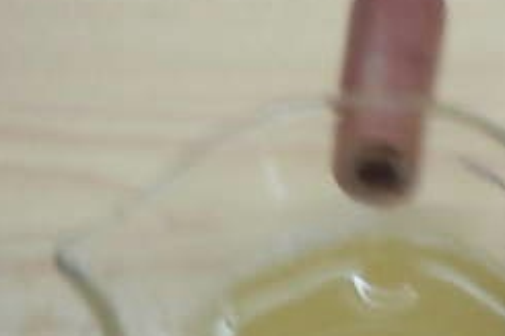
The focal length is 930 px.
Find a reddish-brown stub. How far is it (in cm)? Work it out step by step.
Pixel: (398, 9)
Opposite edges: (341, 77), (432, 93)
Apparent span = √((432 - 341)² + (93 - 77)²) = 92 px
Physical span ≈ 1.5 cm
Distance = focal length × physical span / apparent span = 930 × 1.5 / 92 = 15.2 cm
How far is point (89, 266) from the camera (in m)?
0.19
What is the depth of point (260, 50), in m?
0.23
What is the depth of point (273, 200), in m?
0.20
